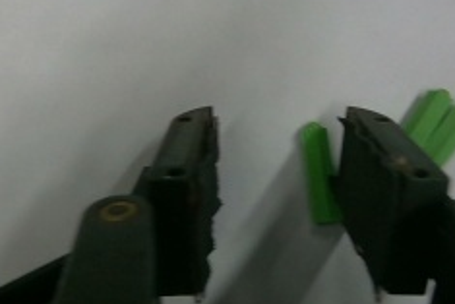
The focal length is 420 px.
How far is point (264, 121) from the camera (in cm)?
11.5
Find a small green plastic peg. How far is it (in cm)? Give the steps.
Pixel: (320, 171)
Edge pixels: (312, 122), (326, 224)
Span in the image = √((326 - 312)² + (224 - 122)²) = 103 px
True span ≈ 2.7 cm
Depth = focal length × true span / span in the image = 420 × 2.7 / 103 = 11.0 cm
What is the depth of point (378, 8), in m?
0.122
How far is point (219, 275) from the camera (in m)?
0.106
